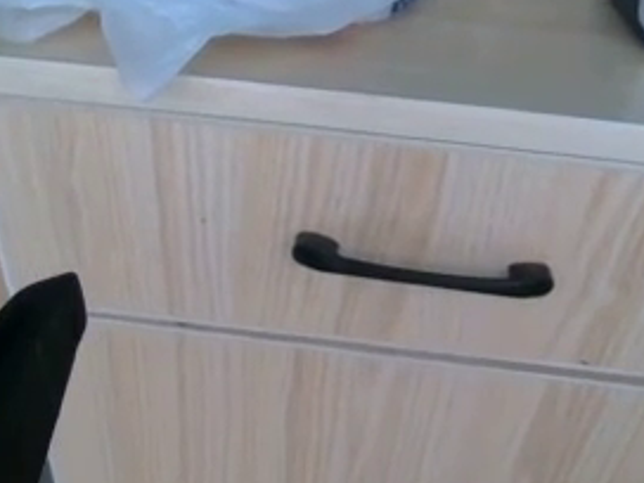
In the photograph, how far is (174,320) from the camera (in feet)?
1.51

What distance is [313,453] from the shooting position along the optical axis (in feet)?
1.70

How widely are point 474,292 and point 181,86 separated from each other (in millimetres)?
176

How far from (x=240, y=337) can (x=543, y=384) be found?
0.18m

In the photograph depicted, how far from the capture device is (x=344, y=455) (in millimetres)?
514

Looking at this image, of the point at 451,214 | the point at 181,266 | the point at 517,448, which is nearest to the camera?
the point at 451,214

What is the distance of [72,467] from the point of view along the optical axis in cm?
55.2

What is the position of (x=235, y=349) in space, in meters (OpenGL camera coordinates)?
(-0.050, -0.065, -0.467)

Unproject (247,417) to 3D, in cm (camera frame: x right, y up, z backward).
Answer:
(-4.7, -11.5, -50.2)

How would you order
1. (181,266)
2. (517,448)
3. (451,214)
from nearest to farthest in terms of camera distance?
(451,214) → (181,266) → (517,448)

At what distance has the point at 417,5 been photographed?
45.5 cm

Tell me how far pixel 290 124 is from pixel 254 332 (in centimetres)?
13.6

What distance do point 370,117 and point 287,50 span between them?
0.06m

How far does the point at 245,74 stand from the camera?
1.211ft

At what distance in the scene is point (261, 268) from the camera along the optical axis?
430 millimetres

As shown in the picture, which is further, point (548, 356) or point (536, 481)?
point (536, 481)

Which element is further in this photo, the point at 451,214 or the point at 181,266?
the point at 181,266

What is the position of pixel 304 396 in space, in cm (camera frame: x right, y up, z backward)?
(-0.9, -9.8, -48.5)

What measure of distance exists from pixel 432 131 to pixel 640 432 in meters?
0.25

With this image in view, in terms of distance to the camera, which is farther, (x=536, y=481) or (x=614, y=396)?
(x=536, y=481)

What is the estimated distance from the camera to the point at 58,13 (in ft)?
1.21

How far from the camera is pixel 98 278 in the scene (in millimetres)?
446

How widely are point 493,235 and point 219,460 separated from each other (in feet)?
0.84
